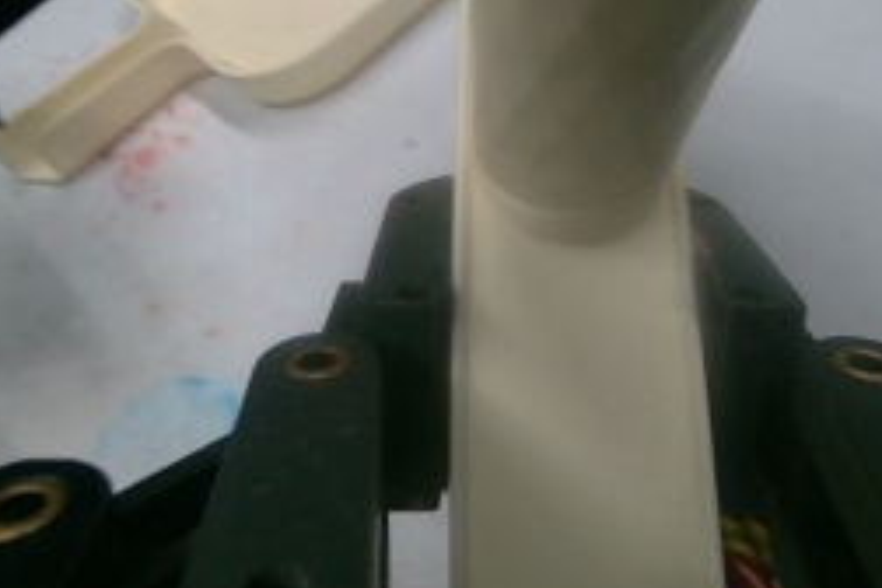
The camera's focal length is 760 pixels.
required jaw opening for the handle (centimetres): 2.8
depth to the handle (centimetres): 29.2
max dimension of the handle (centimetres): 8.3
